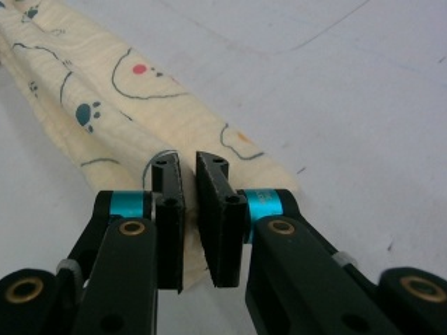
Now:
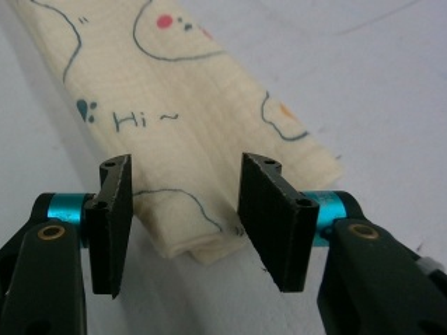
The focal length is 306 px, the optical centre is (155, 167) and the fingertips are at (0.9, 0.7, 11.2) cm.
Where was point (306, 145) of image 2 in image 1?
[262, 162]
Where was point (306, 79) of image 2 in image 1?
[267, 99]
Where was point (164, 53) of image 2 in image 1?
[138, 93]
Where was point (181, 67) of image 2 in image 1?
[152, 104]
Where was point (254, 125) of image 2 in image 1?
[214, 148]
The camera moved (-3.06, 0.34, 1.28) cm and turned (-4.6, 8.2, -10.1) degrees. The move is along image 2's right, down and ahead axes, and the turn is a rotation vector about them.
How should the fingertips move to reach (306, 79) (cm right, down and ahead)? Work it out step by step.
Match in image 1: (267, 99)
Lens distortion: small
With the camera's turn undone = (267, 99) rotated by (4.6, -8.2, 10.1) degrees = (233, 93)
Parallax in x = 233 - 306 = -73 px
Pixels from centre = 233 - 155 = 78 px
Depth = (focal length × move right - pixels from centre × move ahead) / parallax = (306 × (-3.06) - 78 × 1.28) / (-73) = (-936.36 - 99.84) / (-73) = -1036.2 / (-73) = 14.2 cm
Right of the camera = (x - centre x) × depth / focal length = (306 - 155) × 14.2 / 306 = 7.0 cm
Down from the camera = (y - centre y) × depth / focal length = (79 - 167) × 14.2 / 306 = -4.1 cm
From the fingertips = (right, down, depth) - fingertips = (7.0, -4.1, 14.2) - (0.9, 0.7, 11.2) = (6.1, -4.8, 3.0) cm
Between the fingers? no
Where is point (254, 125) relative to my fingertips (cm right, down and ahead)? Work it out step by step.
Match in image 1: (214, 148)
Lens distortion: small
With the camera's turn undone = (214, 148) rotated by (4.6, -8.2, 10.1) degrees = (174, 131)
Parallax in x = 174 - 254 = -80 px
Pixels from centre = 174 - 155 = 19 px
Depth = (focal length × move right - pixels from centre × move ahead) / parallax = (306 × (-3.06) - 19 × 1.28) / (-80) = (-936.36 - 24.32) / (-80) = -960.68 / (-80) = 12.0 cm
Right of the camera = (x - centre x) × depth / focal length = (254 - 155) × 12.0 / 306 = 3.9 cm
Down from the camera = (y - centre y) × depth / focal length = (125 - 167) × 12.0 / 306 = -1.6 cm
From the fingertips = (right, down, depth) - fingertips = (3.9, -1.6, 12.0) - (0.9, 0.7, 11.2) = (3.0, -2.3, 0.8) cm
Between the fingers? no
